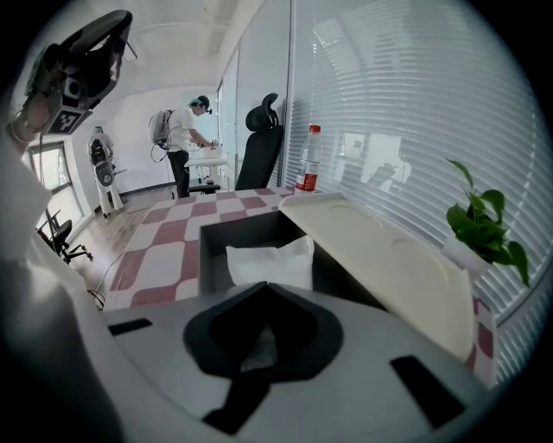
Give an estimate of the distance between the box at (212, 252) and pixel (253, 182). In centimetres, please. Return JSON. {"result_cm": 55.4}
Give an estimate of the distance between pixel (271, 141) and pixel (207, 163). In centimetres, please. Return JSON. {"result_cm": 103.9}
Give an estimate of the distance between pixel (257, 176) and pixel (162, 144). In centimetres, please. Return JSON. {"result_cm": 148.8}
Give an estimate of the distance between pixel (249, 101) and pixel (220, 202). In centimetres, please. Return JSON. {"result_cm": 118.3}
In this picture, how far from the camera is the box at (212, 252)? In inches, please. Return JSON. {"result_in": 7.1}
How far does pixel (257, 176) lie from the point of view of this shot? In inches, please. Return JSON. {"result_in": 25.1}
